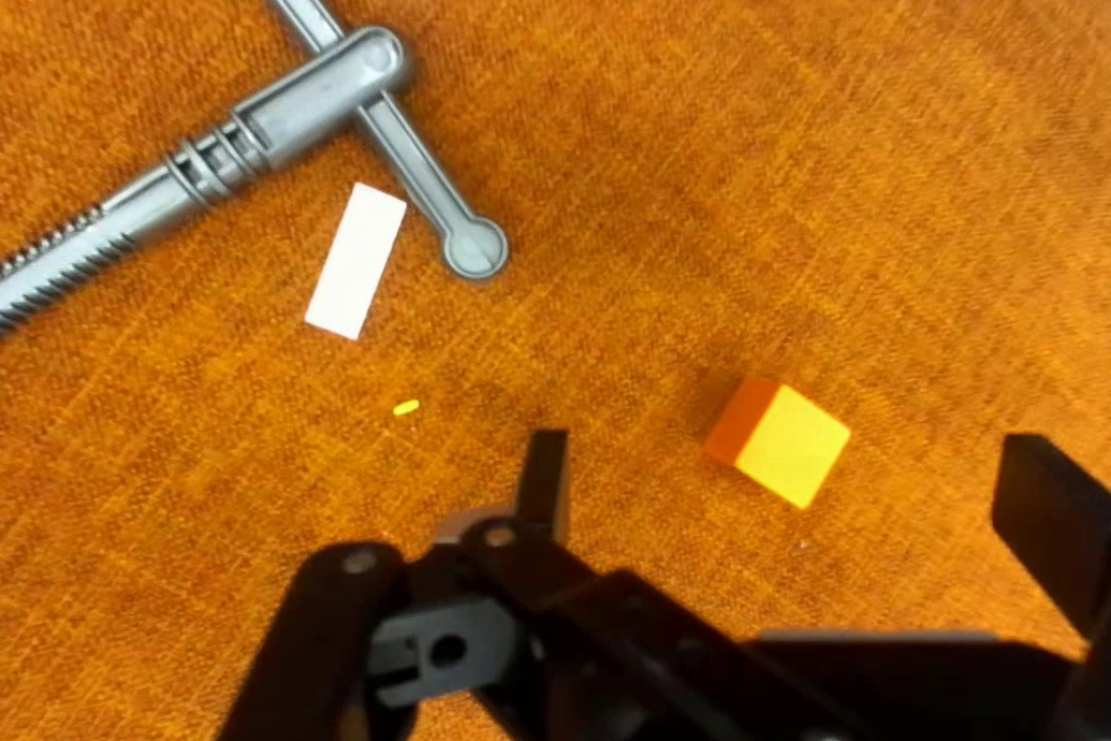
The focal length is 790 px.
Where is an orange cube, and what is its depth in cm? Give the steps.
Pixel: (780, 442)
Endpoints: (724, 406), (831, 469)
Size in pixels = sqrt((831 - 724)^2 + (469 - 406)^2) = 124 px
Physical size: about 3.4 cm
Depth = focal length * physical size / size in pixels = 790 * 3.4 / 124 = 21.7 cm
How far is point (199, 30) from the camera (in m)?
0.19
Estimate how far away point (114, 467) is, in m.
0.19
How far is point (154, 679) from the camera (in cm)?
19.6
